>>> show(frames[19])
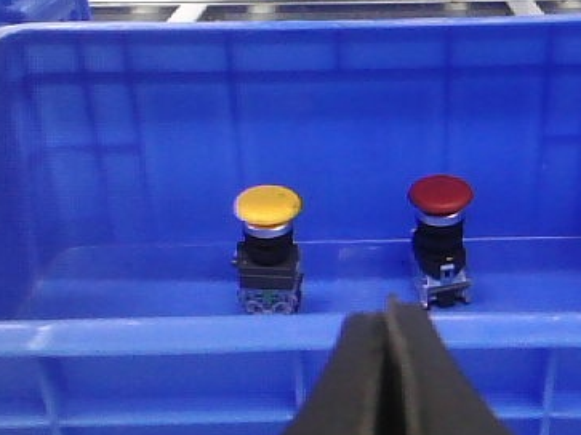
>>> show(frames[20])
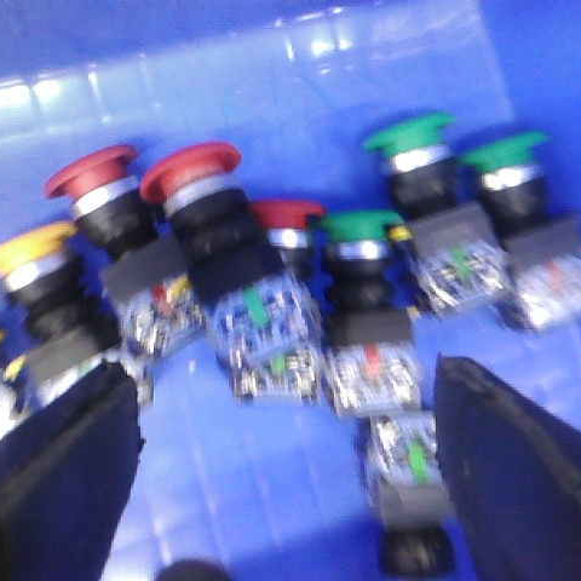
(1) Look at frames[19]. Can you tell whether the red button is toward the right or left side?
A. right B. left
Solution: A
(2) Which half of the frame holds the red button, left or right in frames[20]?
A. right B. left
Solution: B
